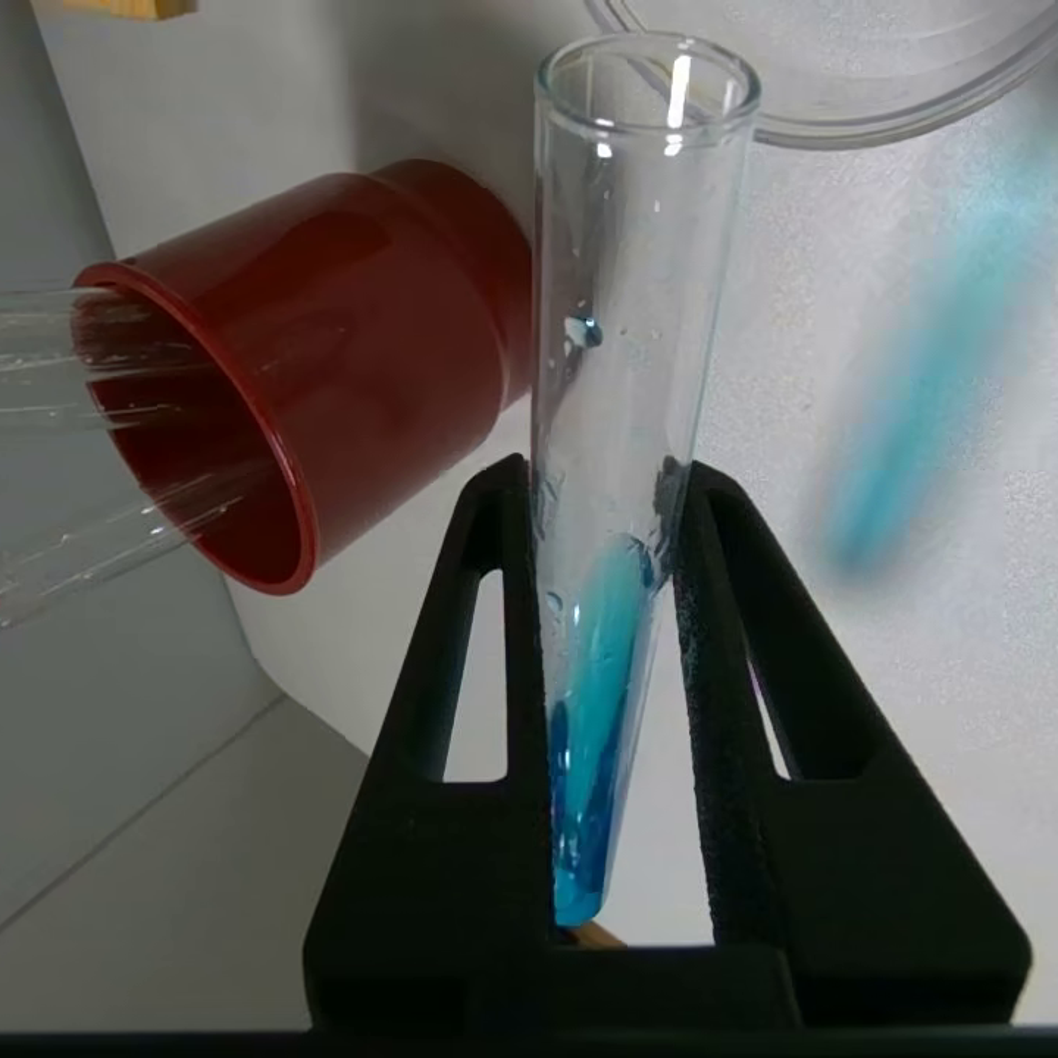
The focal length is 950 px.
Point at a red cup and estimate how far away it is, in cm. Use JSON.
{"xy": [347, 296], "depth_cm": 19.9}
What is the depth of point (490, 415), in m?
0.239
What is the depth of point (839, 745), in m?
0.086
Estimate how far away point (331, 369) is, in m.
0.191
